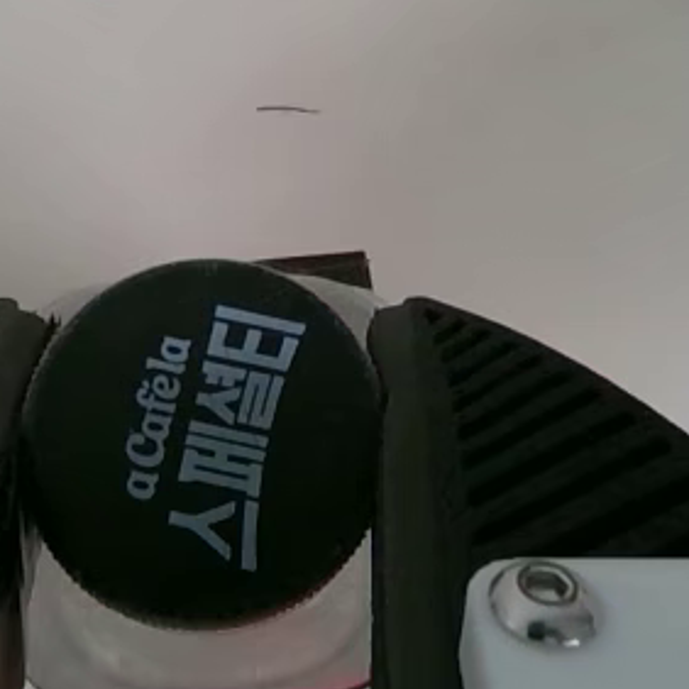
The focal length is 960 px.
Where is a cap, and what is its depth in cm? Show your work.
Position in the image: (199, 436)
Edges: (202, 265), (202, 624)
Span in pixels = 624 - 265 = 359 px
Real span ≈ 3.8 cm
Depth = focal length × real span / span in pixels = 960 × 3.8 / 359 = 10.2 cm
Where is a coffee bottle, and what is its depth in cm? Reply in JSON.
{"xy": [206, 489], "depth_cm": 9.8}
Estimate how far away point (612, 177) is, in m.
0.37
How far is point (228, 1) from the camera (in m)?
0.37
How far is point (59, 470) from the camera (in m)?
0.10
